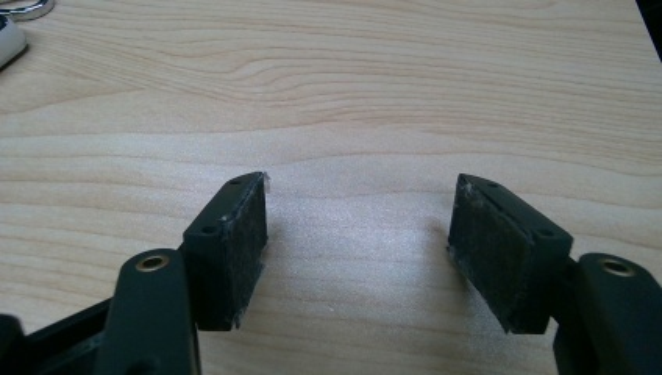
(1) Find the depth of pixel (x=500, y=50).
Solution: 0.152 m or so.
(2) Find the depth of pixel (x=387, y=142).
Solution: 0.127 m or so.
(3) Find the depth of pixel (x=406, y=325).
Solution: 0.096 m or so.
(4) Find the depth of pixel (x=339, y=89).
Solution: 0.139 m or so.
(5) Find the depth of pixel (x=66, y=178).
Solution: 0.118 m or so.
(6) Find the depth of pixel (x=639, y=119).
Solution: 0.134 m or so.
